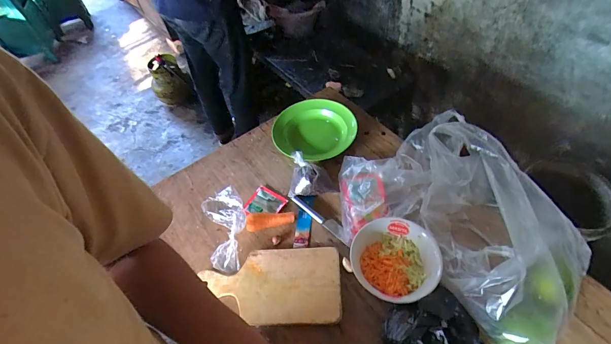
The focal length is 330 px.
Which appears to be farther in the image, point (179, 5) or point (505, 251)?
point (179, 5)

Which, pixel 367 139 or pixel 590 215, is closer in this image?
pixel 367 139

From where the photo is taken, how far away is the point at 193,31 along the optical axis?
1298 millimetres

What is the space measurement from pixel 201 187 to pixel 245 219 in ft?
0.553

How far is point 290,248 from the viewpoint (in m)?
0.668

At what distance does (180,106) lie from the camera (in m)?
2.078

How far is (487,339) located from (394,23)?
1.422 metres

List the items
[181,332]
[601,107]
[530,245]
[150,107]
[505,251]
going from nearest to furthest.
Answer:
1. [181,332]
2. [530,245]
3. [505,251]
4. [601,107]
5. [150,107]

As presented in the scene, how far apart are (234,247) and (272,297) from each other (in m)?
0.121

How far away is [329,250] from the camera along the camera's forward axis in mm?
651

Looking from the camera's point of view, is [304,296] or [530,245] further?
[304,296]

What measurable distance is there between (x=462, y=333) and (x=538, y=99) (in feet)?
3.728

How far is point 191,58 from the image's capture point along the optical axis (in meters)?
1.491

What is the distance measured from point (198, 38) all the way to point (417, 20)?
3.188 ft

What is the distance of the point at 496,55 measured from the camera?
1249 millimetres

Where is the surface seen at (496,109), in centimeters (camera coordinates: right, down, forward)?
(84.3, -27.4, 144.3)

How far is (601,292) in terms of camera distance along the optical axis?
558mm

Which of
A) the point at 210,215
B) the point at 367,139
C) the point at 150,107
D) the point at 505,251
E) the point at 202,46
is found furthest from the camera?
the point at 150,107

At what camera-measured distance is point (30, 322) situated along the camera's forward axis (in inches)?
6.70

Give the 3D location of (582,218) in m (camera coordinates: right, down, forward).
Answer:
(1.074, 0.182, 1.269)

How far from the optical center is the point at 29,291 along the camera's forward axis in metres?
0.173

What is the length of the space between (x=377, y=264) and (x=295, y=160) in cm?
30.0

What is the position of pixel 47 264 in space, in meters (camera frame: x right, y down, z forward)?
(-0.147, 0.053, 0.187)
